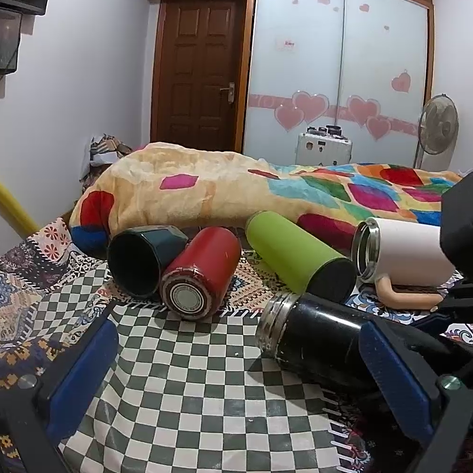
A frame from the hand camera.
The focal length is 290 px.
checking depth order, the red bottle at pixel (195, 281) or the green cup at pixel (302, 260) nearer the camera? The red bottle
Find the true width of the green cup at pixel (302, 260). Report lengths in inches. Around 2.4in
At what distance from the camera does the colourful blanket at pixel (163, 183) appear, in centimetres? Around 69.5cm
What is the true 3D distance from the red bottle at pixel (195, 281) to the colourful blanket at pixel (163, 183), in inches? Around 19.9in
